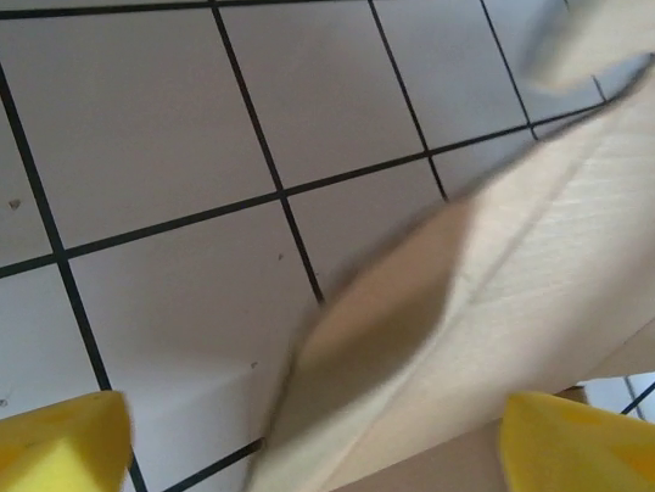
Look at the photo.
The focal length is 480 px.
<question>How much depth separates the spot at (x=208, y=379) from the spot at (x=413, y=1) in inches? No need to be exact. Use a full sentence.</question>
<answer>Behind the spot at (x=208, y=379), at a greater camera distance, sits the spot at (x=413, y=1), by 4 inches.</answer>
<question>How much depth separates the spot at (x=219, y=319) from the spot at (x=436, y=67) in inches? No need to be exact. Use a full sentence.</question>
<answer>Behind the spot at (x=219, y=319), at a greater camera distance, sits the spot at (x=436, y=67), by 4 inches.</answer>
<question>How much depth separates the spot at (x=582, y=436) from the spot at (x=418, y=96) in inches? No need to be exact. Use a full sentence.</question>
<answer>Behind the spot at (x=582, y=436), at a greater camera distance, sits the spot at (x=418, y=96), by 8 inches.</answer>
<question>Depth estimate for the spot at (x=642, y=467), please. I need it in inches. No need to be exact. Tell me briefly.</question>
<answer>The depth at the spot at (x=642, y=467) is 3 inches.</answer>
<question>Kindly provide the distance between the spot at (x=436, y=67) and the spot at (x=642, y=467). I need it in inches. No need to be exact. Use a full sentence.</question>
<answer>The direct distance between the spot at (x=436, y=67) and the spot at (x=642, y=467) works out to 11 inches.</answer>
